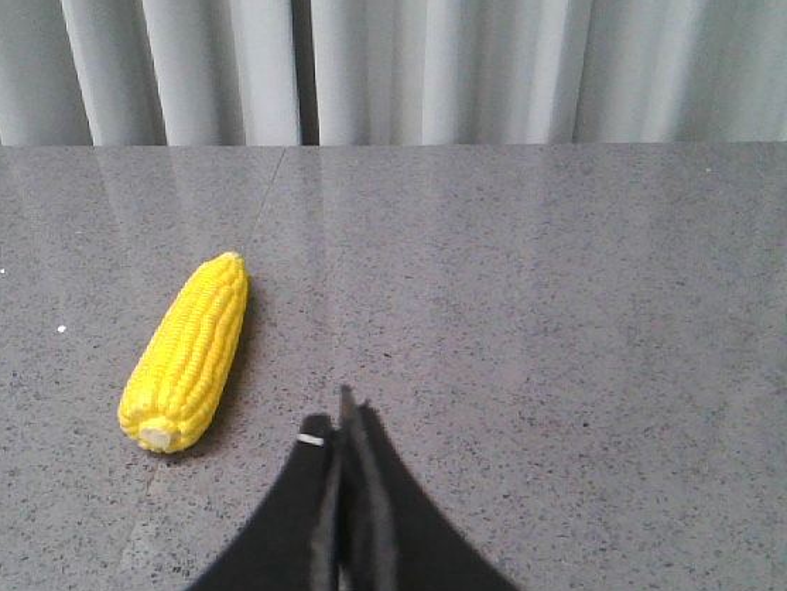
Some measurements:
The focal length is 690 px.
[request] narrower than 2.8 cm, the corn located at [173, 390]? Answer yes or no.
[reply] no
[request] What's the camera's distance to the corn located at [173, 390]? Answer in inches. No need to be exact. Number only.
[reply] 15
